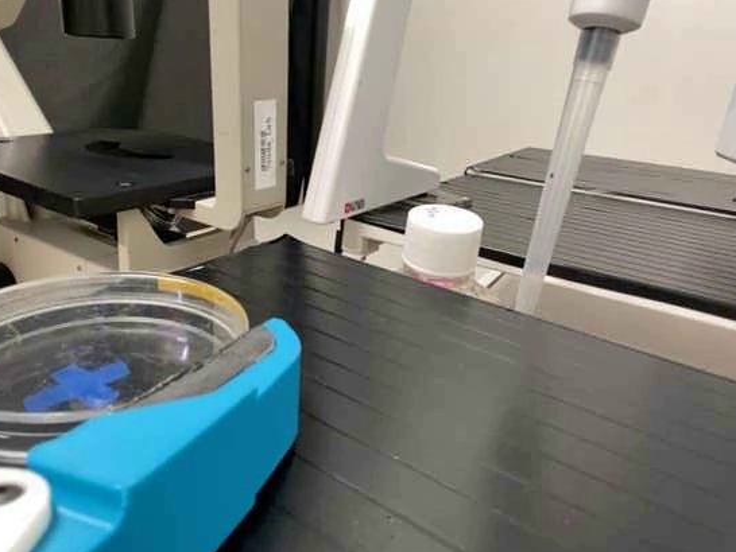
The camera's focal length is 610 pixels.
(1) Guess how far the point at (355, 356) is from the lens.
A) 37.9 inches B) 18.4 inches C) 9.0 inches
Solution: C
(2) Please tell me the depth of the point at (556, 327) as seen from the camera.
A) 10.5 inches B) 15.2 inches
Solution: A
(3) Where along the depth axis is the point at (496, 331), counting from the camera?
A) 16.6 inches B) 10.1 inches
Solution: B
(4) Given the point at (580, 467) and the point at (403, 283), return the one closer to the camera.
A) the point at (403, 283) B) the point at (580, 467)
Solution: B
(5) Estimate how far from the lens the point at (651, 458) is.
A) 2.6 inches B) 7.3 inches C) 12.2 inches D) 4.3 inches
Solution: B
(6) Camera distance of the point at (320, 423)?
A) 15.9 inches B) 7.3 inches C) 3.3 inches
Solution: B
